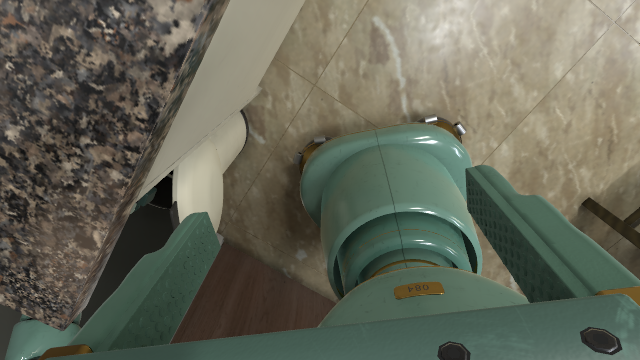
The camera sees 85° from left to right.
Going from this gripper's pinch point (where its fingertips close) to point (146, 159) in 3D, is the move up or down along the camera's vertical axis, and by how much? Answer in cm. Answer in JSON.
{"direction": "up", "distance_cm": 2.7}

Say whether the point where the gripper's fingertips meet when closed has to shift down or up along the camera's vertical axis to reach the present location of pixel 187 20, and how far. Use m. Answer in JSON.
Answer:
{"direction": "up", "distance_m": 0.096}

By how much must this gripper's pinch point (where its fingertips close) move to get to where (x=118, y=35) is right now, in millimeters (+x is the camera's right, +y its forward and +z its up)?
(-114, 34, 91)

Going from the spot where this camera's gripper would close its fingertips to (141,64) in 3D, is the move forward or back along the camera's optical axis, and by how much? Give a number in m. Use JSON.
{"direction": "forward", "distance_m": 0.040}

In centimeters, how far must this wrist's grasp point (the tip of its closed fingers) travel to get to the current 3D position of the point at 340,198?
61.1

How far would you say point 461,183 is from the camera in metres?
0.912

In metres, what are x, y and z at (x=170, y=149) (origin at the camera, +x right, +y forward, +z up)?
(-0.193, 0.451, 0.039)

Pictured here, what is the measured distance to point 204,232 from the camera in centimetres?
14.8

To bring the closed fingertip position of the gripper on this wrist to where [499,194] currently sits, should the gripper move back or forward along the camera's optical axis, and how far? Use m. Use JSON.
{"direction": "back", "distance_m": 0.035}

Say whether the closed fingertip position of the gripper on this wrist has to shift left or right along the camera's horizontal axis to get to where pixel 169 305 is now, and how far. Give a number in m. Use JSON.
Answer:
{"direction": "left", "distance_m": 0.056}

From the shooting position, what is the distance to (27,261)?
0.841ft

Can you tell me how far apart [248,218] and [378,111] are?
24.06 inches

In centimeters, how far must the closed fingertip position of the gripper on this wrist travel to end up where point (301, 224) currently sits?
115.9

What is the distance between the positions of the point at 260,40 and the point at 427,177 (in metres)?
0.424

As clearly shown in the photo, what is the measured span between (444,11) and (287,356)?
1.106 m

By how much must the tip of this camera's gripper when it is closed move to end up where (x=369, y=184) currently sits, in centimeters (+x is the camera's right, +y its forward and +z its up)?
(9.7, 57.5, 0.4)

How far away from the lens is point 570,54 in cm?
100.5

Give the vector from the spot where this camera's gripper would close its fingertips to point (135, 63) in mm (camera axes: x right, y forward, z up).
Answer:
(-108, 40, 77)

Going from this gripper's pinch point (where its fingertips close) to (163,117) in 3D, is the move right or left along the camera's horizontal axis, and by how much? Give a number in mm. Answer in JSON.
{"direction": "left", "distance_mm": 101}

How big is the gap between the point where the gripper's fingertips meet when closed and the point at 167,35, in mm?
129
